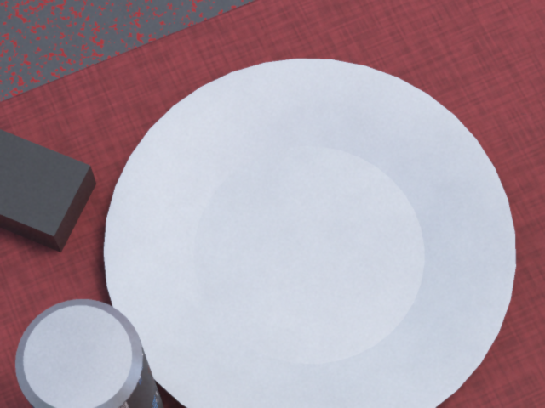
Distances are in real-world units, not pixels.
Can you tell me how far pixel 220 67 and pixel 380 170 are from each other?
10.8 centimetres

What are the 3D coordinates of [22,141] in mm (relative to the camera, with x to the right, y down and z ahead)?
(-131, -33, 720)

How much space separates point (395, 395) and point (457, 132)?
0.147m

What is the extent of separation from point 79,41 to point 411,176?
113.4 centimetres

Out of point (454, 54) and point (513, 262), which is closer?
point (513, 262)

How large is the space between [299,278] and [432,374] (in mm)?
86

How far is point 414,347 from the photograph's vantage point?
0.695 m

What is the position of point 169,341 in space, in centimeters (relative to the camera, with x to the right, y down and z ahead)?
(-5.2, 6.9, 69.2)

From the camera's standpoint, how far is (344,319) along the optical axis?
2.318 ft

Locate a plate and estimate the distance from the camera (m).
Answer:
[311,242], 0.722 m

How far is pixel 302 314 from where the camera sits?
0.708 m

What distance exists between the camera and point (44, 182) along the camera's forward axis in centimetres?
71.2

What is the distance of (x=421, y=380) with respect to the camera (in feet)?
2.244

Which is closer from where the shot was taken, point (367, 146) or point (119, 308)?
point (119, 308)

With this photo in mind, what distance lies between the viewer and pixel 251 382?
0.688m

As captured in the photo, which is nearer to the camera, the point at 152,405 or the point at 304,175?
the point at 152,405

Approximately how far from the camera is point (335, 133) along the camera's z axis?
29.18 inches

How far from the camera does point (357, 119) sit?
74.0 cm
